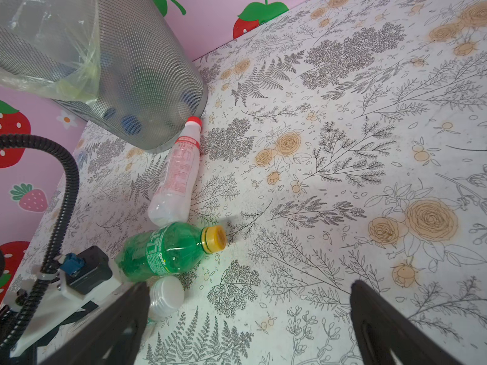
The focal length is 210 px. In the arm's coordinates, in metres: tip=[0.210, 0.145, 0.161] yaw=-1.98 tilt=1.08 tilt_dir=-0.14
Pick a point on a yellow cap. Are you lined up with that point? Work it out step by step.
Yellow cap: at (214, 239)
Going straight down, the gripper lands at: (315, 302)
Offset right in the image ≈ -0.102 m
Offset up in the image ≈ 0.064 m
Image right, in the arm's axes = (cos(yaw), sin(yaw)) = (cos(-1.98), sin(-1.98)) = (-0.398, -0.917)
Image up, in the arm's axes = (-sin(yaw), cos(yaw)) = (0.917, -0.398)
Move = offset right × image right + offset up × image up = -0.102 × (-0.398, -0.917) + 0.064 × (0.917, -0.398) = (0.099, 0.068) m
New position = tip + move = (0.210, 0.145) + (0.099, 0.068) = (0.309, 0.213) m
Length of the move = √(0.099² + 0.068²) = 0.120 m
Lined up (within 0.02 m)? 0.120 ≥ 0.02, so no
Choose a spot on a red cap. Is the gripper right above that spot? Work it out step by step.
Red cap: at (195, 120)
Going straight down, the gripper lands at: (315, 302)
Offset right in the image ≈ -0.181 m
Offset up in the image ≈ 0.300 m
Image right, in the arm's axes = (cos(yaw), sin(yaw)) = (cos(-1.98), sin(-1.98)) = (-0.398, -0.917)
Image up, in the arm's axes = (-sin(yaw), cos(yaw)) = (0.917, -0.398)
Move = offset right × image right + offset up × image up = -0.181 × (-0.398, -0.917) + 0.300 × (0.917, -0.398) = (0.347, 0.047) m
New position = tip + move = (0.210, 0.145) + (0.347, 0.047) = (0.557, 0.192) m
Length of the move = √(0.347² + 0.047²) = 0.350 m
Lined up (within 0.02 m)? 0.350 ≥ 0.02, so no
